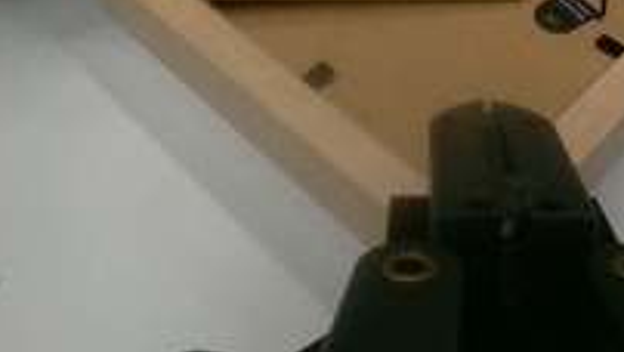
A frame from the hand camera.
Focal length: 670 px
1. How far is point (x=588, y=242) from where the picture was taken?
About 7 cm.
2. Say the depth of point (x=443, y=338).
6 cm, roughly.
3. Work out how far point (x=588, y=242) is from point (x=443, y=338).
Approximately 2 cm.
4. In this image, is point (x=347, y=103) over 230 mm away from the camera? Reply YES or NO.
NO.
